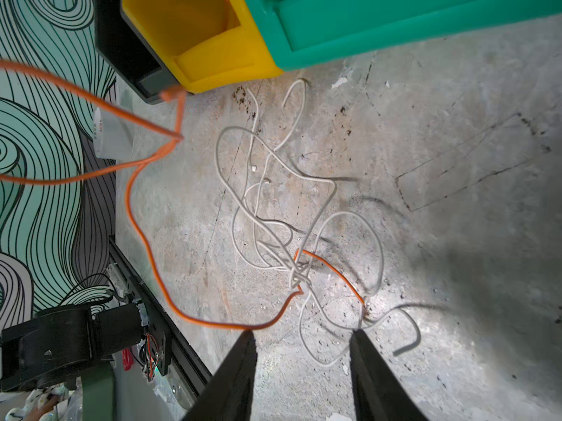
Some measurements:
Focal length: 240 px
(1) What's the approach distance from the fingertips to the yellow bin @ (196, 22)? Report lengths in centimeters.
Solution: about 18.5 cm
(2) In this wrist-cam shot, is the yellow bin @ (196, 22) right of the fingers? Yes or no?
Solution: no
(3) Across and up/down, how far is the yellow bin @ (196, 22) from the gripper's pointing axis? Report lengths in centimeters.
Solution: 8.6 cm to the left; 12.8 cm up
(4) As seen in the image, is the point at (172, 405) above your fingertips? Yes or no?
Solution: no
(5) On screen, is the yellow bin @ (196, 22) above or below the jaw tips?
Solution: above
